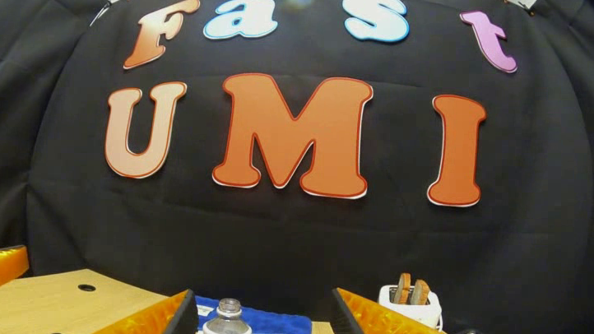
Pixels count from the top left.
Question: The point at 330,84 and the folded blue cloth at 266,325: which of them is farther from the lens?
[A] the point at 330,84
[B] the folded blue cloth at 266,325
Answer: [A]

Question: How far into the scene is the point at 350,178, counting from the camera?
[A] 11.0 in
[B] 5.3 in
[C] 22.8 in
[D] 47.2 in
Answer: [C]

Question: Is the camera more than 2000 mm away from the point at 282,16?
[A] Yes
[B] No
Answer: [B]

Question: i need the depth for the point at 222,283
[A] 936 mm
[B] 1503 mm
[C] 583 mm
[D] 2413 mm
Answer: [C]

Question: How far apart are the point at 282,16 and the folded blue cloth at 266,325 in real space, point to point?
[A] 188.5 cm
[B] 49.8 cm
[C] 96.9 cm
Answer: [C]

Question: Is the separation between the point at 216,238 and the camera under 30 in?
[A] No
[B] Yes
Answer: [B]

